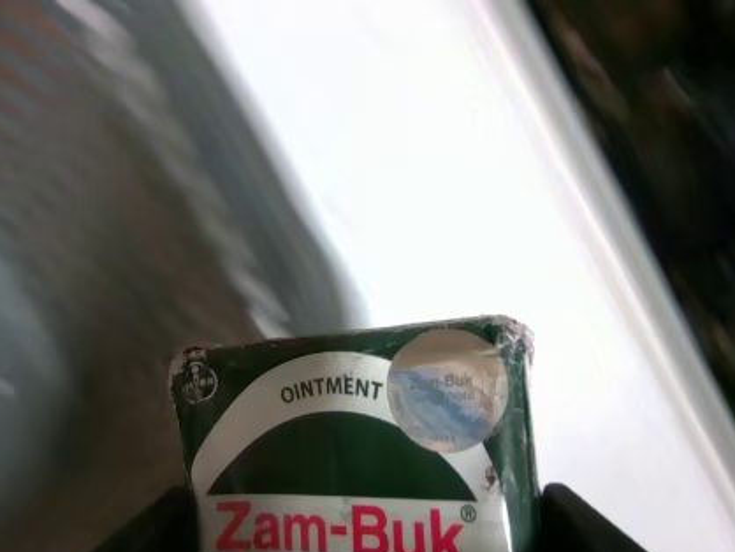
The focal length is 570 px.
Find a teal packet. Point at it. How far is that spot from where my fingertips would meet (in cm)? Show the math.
Where the fingertips would meet: at (349, 519), depth ≈ 9.5 cm
Teal packet: at (357, 431), depth ≈ 8.3 cm
Forward = object depth - fingertip depth = 8.3 - 9.5 = -1.2 cm
Right of the fingertips ≈ 0.1 cm
Down from the fingertips ≈ -1.7 cm
Straight-line distance = √(forward² + right² + down²) = √((-1.2)² + 0.1² + (-1.7)²) = 2.1 cm
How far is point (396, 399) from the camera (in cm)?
8.3
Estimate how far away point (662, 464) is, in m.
0.467
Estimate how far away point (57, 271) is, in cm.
37.9
